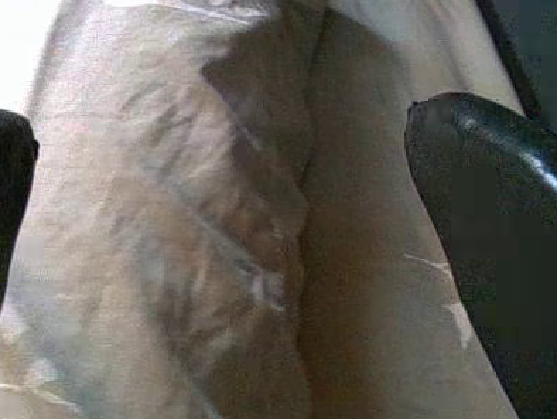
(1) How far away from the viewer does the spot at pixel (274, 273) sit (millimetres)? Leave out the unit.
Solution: 241
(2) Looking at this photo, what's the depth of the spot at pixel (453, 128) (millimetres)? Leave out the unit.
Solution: 86
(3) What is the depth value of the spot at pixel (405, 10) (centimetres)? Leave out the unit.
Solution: 51.5
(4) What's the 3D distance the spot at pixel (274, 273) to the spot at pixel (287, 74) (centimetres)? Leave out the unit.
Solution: 15.2
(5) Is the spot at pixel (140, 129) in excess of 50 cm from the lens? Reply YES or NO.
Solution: NO
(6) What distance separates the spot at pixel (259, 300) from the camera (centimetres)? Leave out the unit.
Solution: 22.3
